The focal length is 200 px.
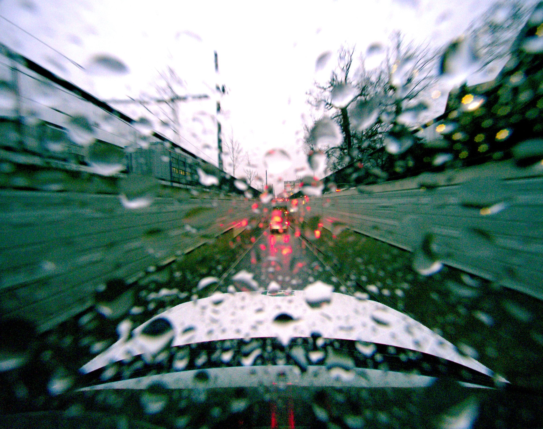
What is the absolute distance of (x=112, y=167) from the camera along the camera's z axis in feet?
9.49

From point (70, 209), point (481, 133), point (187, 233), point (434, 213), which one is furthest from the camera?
point (187, 233)

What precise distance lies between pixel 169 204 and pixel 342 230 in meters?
6.89

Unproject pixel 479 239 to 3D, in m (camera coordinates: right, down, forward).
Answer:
(2.74, 0.35, 2.73)

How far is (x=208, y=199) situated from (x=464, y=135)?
5956 millimetres

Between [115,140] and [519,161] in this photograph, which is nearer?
[519,161]

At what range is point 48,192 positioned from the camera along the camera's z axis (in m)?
1.91

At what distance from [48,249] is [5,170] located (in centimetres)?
72

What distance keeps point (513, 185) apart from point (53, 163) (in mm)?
4934

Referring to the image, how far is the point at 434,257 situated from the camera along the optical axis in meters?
3.55

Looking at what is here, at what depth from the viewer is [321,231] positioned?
13.1 metres

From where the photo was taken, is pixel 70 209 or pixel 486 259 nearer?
pixel 70 209

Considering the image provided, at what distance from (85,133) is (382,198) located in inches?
231

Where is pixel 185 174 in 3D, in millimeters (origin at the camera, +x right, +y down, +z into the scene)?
(-2301, -981, 5227)

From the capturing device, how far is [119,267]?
271cm

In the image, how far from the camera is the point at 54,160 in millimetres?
2056

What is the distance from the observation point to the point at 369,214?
19.8ft

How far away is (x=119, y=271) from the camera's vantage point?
8.89ft

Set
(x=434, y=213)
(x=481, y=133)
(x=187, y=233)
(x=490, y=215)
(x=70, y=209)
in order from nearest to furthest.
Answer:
(x=70, y=209)
(x=490, y=215)
(x=481, y=133)
(x=434, y=213)
(x=187, y=233)

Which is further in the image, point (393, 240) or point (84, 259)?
point (393, 240)

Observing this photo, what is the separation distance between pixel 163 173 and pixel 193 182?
144 centimetres

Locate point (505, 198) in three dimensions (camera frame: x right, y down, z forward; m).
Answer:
(2.73, -0.18, 2.41)

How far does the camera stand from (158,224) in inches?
142
